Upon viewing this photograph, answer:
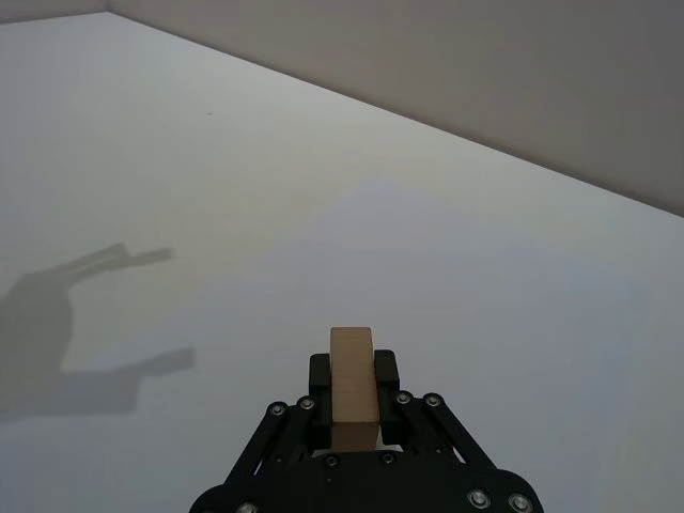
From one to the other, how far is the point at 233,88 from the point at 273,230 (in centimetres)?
25.6

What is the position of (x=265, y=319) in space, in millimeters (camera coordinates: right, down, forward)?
(-40, 34, 228)

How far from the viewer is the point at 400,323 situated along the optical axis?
234 mm

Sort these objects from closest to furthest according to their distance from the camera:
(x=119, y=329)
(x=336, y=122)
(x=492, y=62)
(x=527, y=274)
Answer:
(x=119, y=329) → (x=527, y=274) → (x=492, y=62) → (x=336, y=122)

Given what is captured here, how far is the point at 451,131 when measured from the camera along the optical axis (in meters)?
0.421

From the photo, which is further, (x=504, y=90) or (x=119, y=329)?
(x=504, y=90)

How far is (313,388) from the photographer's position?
0.158 meters

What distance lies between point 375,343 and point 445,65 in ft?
0.953

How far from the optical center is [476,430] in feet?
0.631

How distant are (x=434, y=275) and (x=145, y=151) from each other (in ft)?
0.848

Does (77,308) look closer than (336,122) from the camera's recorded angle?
Yes

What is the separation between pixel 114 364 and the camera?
0.201 m

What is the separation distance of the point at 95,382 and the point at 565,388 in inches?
8.97

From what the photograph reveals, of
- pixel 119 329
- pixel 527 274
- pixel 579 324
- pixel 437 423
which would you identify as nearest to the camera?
pixel 437 423

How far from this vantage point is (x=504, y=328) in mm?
236

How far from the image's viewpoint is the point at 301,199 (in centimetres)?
31.5

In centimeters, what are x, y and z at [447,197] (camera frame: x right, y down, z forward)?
(8.4, -4.7, 33.0)

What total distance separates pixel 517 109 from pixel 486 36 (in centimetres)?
6.7

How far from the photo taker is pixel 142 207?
0.961 ft

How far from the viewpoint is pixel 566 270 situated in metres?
0.275

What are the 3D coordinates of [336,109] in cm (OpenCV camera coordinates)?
(-0.4, -15.4, 43.9)

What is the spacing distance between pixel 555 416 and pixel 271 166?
0.264 m
